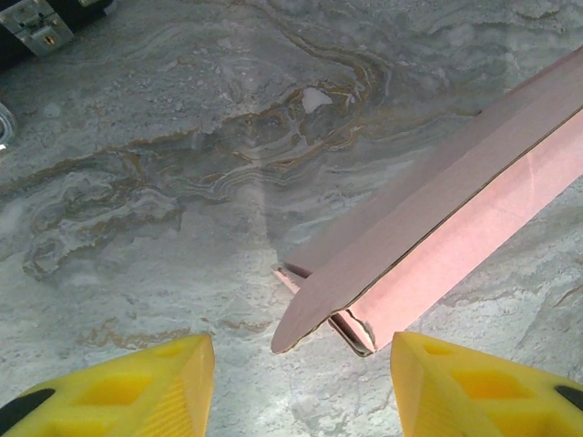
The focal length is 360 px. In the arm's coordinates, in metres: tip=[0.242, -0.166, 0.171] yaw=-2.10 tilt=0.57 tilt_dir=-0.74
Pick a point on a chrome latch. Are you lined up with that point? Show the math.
Chrome latch: pixel (31, 20)
Where the gripper would land: (271, 294)
Error right in the picture ≈ -0.140 m
Error up in the picture ≈ 0.159 m
Picture right, in the arm's axes = (cos(yaw), sin(yaw)) = (cos(-2.10), sin(-2.10)) = (-0.505, -0.863)
Picture up, in the arm's axes = (-sin(yaw), cos(yaw)) = (0.863, -0.505)
Move = error right × picture right + error up × picture up = -0.140 × (-0.505, -0.863) + 0.159 × (0.863, -0.505) = (0.208, 0.041) m
Target = tip + move = (0.242, -0.166) + (0.208, 0.041) = (0.450, -0.125) m
Length of the move = √(0.208² + 0.041²) = 0.212 m
Lined up (within 0.02 m)? 0.212 ≥ 0.02, so no
